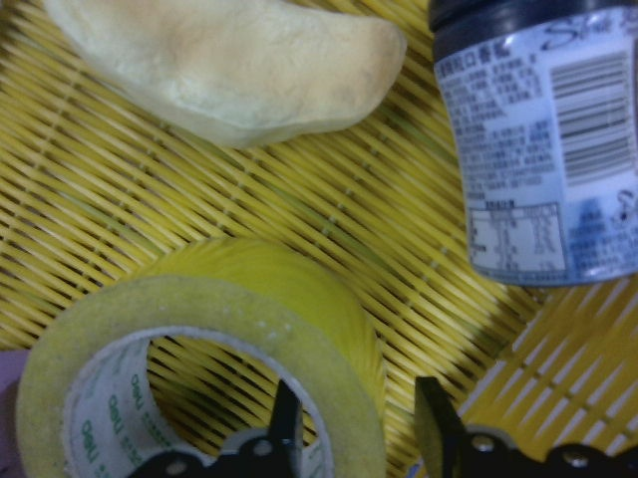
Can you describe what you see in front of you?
I see a large roll of yellowish tape, a pale curved object and a container with a dark lid and a printed label, all on a yellow woven surface. The dark fingers of my gripper show at the bottom, and part of something purple is at the left edge.
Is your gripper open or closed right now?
My gripper is open, with a clear gap between its two dark fingers.
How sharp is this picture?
The picture is a bit soft and grainy, so the small print is hard to read.
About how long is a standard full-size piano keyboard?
A full 88-key piano keyboard is a little over 1.2 metres long.
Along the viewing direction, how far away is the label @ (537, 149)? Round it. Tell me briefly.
The label @ (537, 149) sits about 0.11 meters away.
